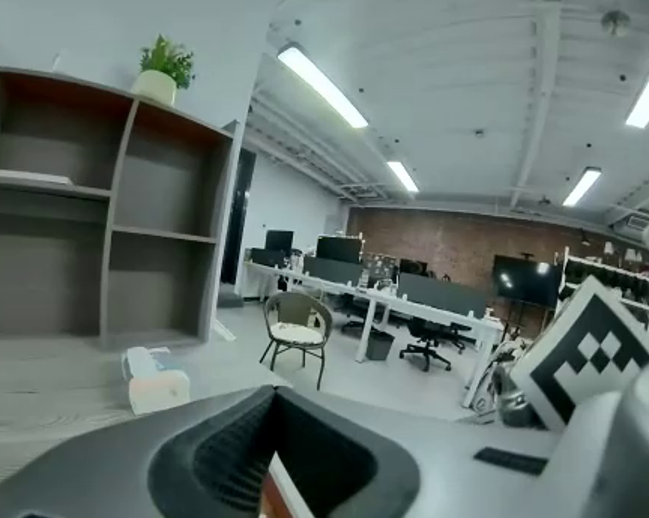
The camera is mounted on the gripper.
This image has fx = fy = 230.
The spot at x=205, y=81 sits 51.3cm from the camera.
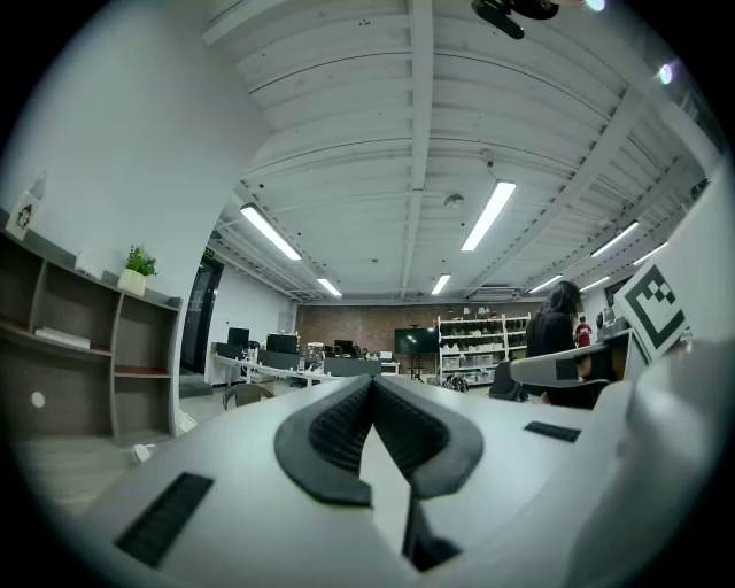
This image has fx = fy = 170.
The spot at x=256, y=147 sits 93.4cm from the camera.
